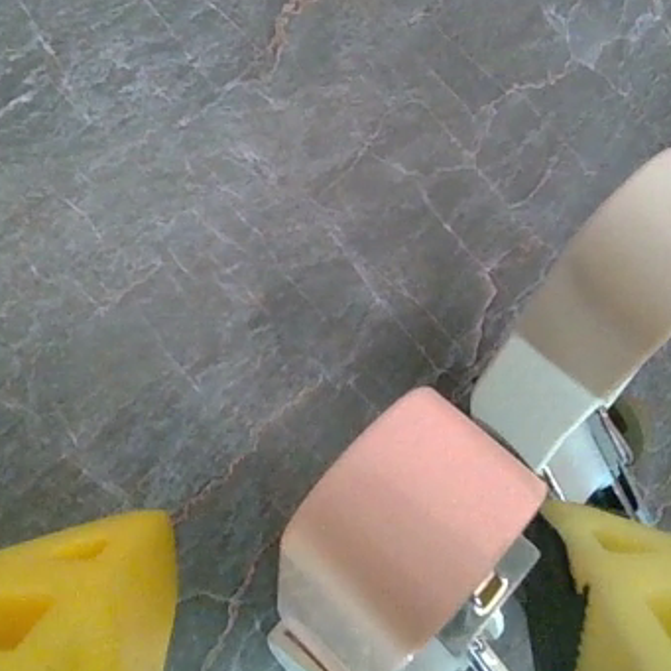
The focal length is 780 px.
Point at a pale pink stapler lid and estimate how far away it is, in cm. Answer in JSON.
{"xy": [416, 512], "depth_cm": 6.5}
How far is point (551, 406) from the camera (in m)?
0.107
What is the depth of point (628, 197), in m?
0.087
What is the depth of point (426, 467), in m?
0.067
